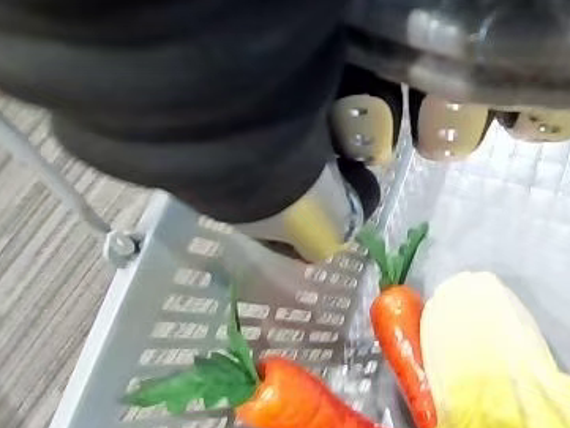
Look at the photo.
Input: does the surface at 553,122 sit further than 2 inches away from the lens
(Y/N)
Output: Y
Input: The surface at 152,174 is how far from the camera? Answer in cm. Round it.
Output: 7 centimetres
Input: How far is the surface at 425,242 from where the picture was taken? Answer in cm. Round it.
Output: 35 centimetres
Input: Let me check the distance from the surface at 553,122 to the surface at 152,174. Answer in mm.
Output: 73 millimetres
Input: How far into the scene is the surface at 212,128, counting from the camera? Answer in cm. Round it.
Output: 6 centimetres
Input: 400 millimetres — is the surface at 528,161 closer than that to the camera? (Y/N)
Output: Y
